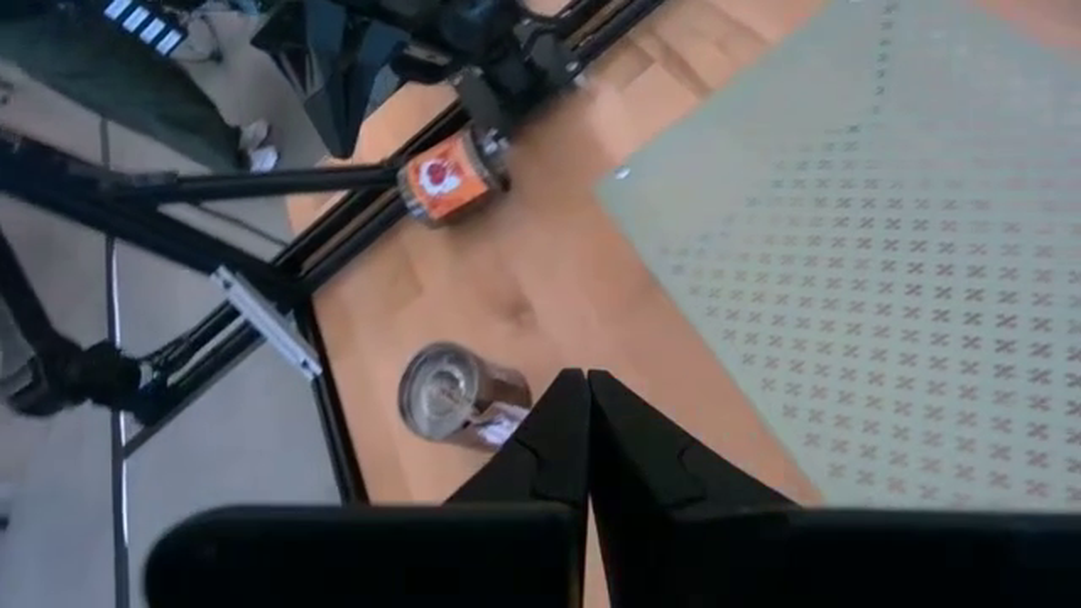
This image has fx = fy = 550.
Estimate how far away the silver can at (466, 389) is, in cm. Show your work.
Physical size ≈ 6.7 cm
Opposite edges: (444, 441), (481, 358)
Size in the image = √((481 − 444)² + (441 − 358)²) = 91 px
Distance = focal length × physical size / size in the image = 550 × 6.7 / 91 = 40.5 cm
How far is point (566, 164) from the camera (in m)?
0.554
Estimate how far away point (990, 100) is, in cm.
38.7
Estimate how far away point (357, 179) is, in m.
0.570
